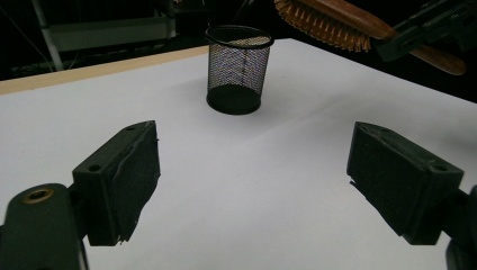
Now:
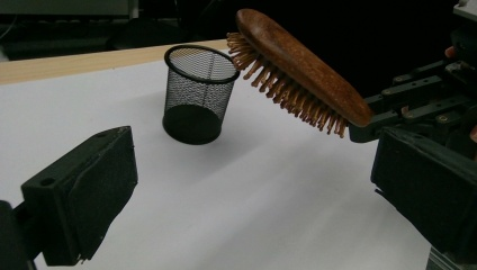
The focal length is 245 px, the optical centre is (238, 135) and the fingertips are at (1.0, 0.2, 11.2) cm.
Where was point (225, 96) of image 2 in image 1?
[263, 63]
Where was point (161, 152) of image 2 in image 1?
[206, 124]
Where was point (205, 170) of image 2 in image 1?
[248, 135]
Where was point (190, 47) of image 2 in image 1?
[227, 28]
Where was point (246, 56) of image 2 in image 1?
[284, 4]
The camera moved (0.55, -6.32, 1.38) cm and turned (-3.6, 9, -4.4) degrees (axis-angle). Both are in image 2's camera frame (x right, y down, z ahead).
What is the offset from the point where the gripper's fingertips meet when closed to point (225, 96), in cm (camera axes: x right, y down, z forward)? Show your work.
Same point in image 1: (263, 63)
Lens distortion: small
Corrected for the turn = (263, 63) rotated by (3.6, -9, 4.4) degrees = (231, 47)
Shift in y = 47 - 96 = -49 px
Pixels from centre = 47 - 135 = -88 px
Depth = (focal length * move down - pixels from centre * move ahead) / shift = (245 * (-6.32) - (-88) * 1.38) / (-49) = (-1548.4 - (-121.44)) / (-49) = -1426.96 / (-49) = 29.1 cm
Right of the camera = (x - centre x) * depth / focal length = (225 - 238) * 29.1 / 245 = -1.5 cm
Down from the camera = (y - centre y) * depth / focal length = (96 - 135) * 29.1 / 245 = -4.6 cm
Offset = (right, down, depth) - fingertips = (-1.5, -4.6, 29.1) - (1.0, 0.2, 11.2) = (-2.5, -4.8, 17.9) cm
Is that point where the fingertips would close? no
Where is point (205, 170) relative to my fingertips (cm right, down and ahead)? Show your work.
Same point in image 1: (248, 135)
Lens distortion: small
Corrected for the turn = (248, 135) rotated by (3.6, -9, 4.4) degrees = (210, 119)
Shift in y = 119 - 170 = -51 px
Pixels from centre = 119 - 135 = -16 px
Depth = (focal length * move down - pixels from centre * move ahead) / shift = (245 * (-6.32) - (-16) * 1.38) / (-51) = (-1548.4 - (-22.08)) / (-51) = -1526.32 / (-51) = 29.9 cm
Right of the camera = (x - centre x) * depth / focal length = (205 - 238) * 29.9 / 245 = -4.0 cm
Down from the camera = (y - centre y) * depth / focal length = (170 - 135) * 29.9 / 245 = 4.3 cm
Offset = (right, down, depth) - fingertips = (-4.0, 4.3, 29.9) - (1.0, 0.2, 11.2) = (-5.0, 4.1, 18.7) cm
Is that point where the fingertips would close? no
